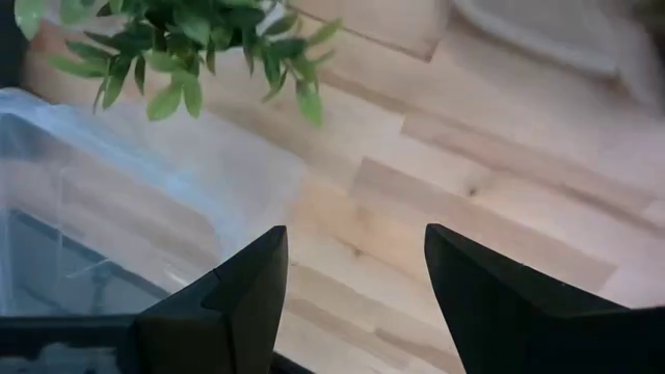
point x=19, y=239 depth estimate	48.0cm
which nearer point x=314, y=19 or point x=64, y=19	Point x=64, y=19
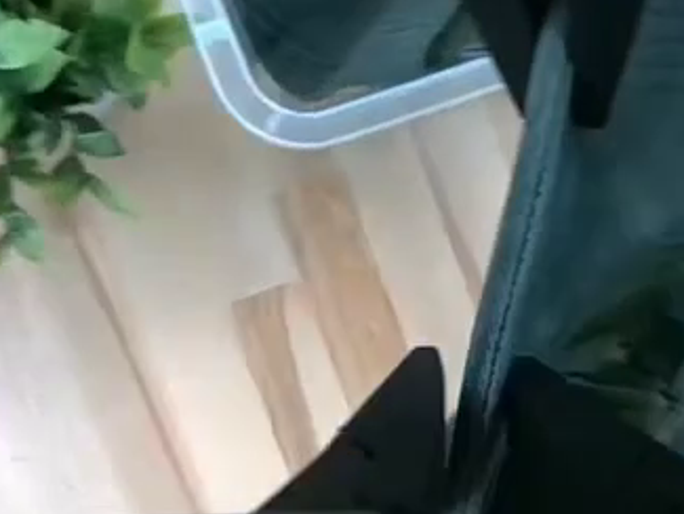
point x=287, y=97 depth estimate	29.1cm
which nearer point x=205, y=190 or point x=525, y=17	Point x=525, y=17
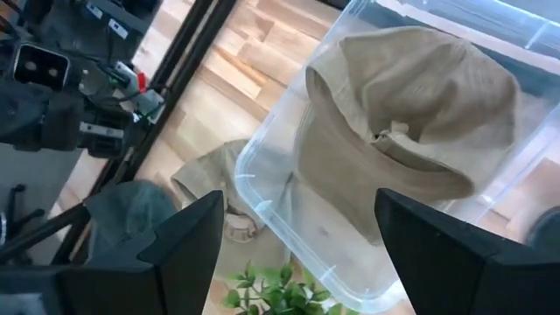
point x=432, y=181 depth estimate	22.1cm
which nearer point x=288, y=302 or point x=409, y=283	Point x=409, y=283
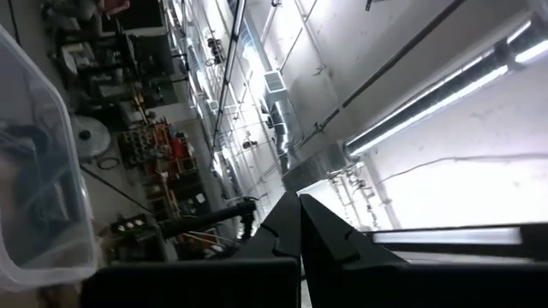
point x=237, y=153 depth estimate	511.7cm
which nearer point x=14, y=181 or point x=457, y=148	Point x=14, y=181
